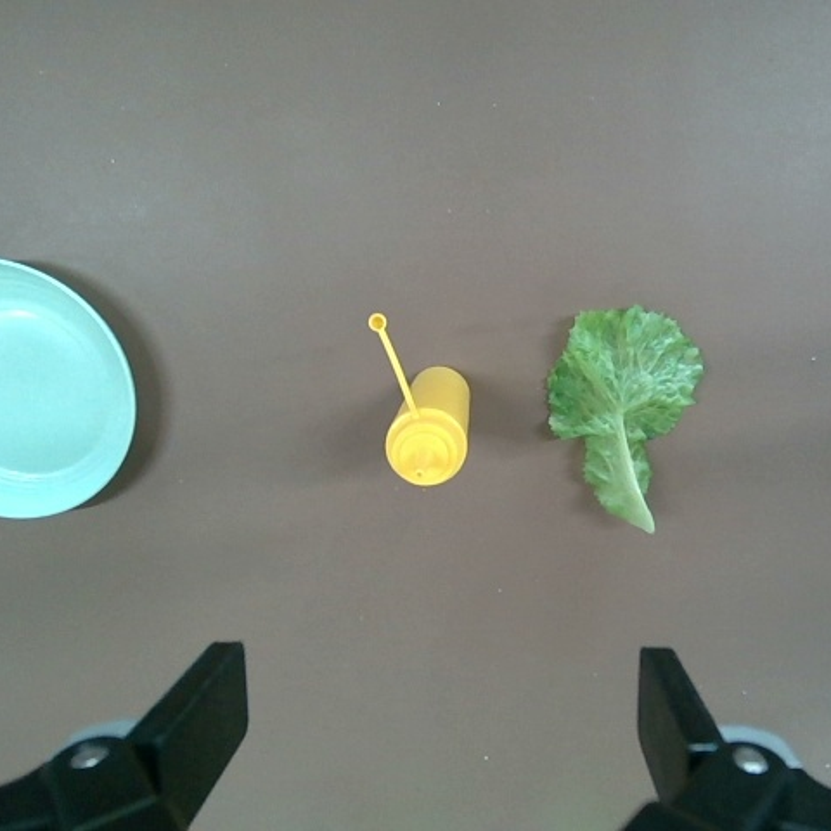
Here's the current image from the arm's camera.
Question: To tow the ruffled green lettuce leaf seen at (624, 392) further from the centre of the photo, which side of it should the rope be tied to, left or right?
Answer: Right.

Question: Cropping steadily from the left border, which object starts losing pixels first: the ruffled green lettuce leaf seen at (624, 392) or the yellow sauce bottle seen at (430, 425)?
Answer: The yellow sauce bottle.

